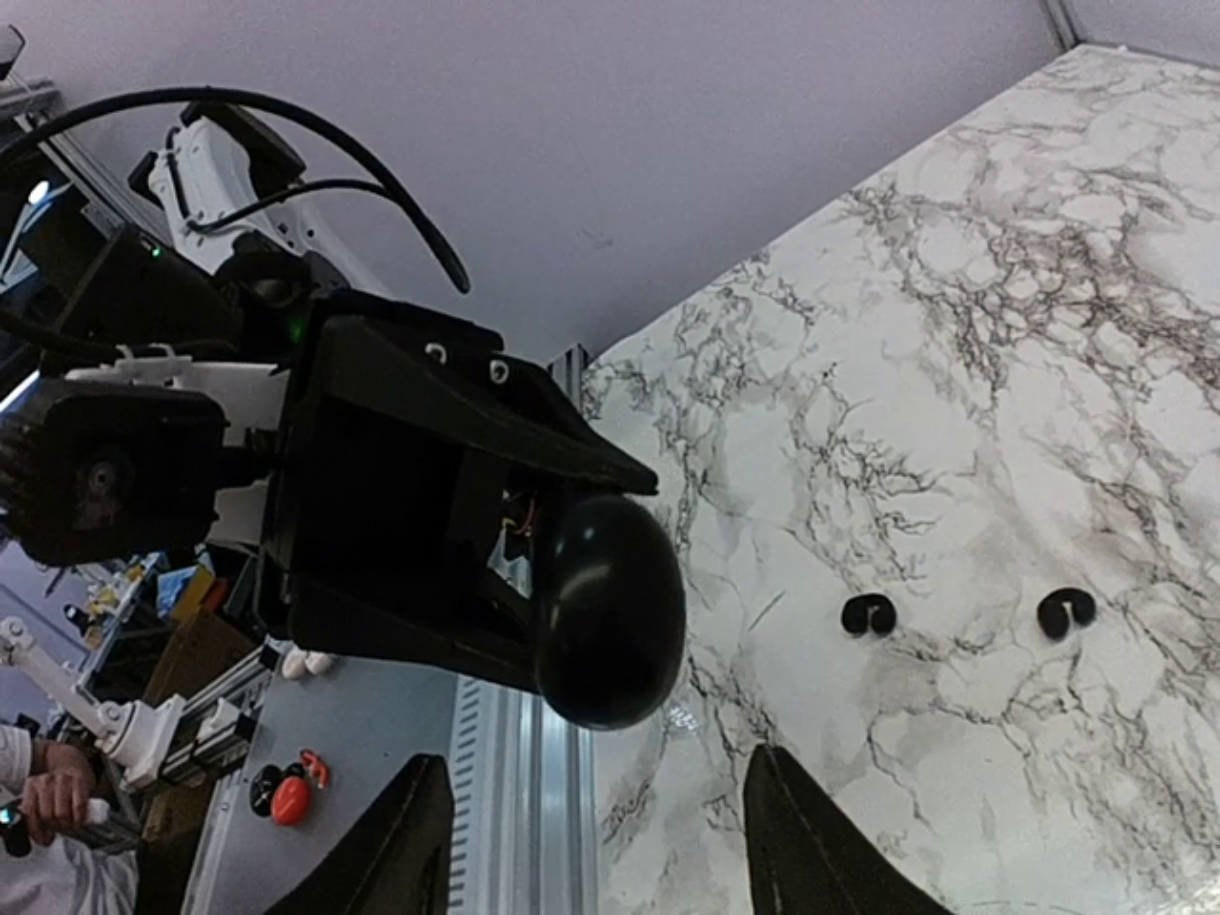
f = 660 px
Which of the case at [607, 610] or the aluminium rail at [515, 801] is the shorter distance from the camera?

Closer: the case

Along whichever side is longest, how long is the case at [607, 610]?

Approximately 3.8 cm.

